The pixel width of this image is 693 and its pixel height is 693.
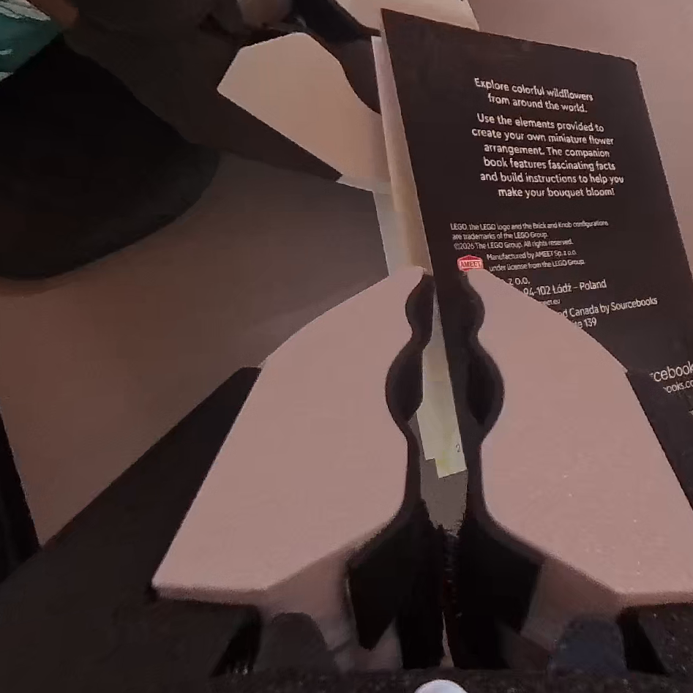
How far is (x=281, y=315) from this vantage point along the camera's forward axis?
0.744 feet

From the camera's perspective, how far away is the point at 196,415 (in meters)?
0.093

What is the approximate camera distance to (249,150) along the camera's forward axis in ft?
0.544

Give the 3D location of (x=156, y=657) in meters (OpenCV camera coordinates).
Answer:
(-0.018, 0.030, 0.064)

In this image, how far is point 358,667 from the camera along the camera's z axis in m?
0.209

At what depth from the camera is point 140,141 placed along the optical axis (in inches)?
9.16

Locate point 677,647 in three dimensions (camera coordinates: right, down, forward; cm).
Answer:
(3.3, 3.0, 5.6)

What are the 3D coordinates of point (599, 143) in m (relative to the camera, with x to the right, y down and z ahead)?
(0.078, -0.063, 0.167)

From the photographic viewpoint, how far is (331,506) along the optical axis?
0.076 meters

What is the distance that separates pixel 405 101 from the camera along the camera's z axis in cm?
14.7

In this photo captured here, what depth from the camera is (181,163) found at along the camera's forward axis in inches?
9.07

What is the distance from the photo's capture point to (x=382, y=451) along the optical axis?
82mm
